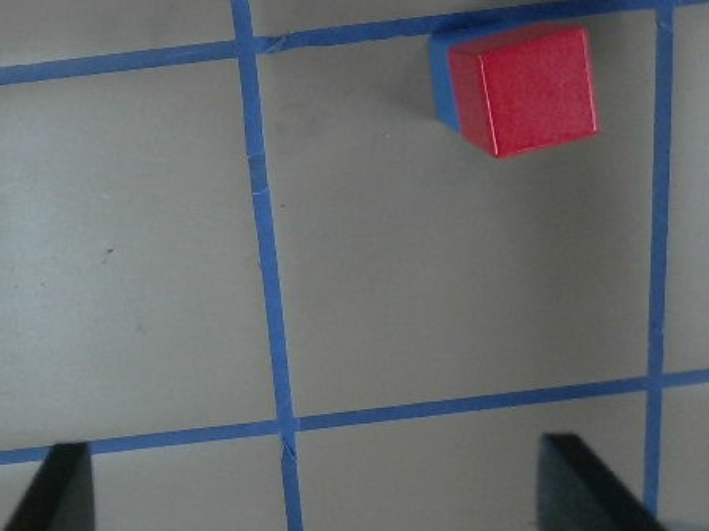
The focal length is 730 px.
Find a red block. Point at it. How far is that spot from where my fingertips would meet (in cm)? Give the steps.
Where the fingertips would meet: pixel (310, 456), depth ≈ 16.0 cm
Red block: pixel (521, 79), depth ≈ 31.9 cm
Forward = object depth - fingertip depth = 31.9 - 16.0 = 15.9 cm
Right of the fingertips ≈ 10.4 cm
Down from the fingertips ≈ -10.7 cm
Straight-line distance = √(forward² + right² + down²) = √(15.9² + 10.4² + (-10.7)²) = 21.8 cm
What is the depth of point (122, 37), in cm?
40.8
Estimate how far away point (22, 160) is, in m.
0.42
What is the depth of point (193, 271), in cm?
44.4
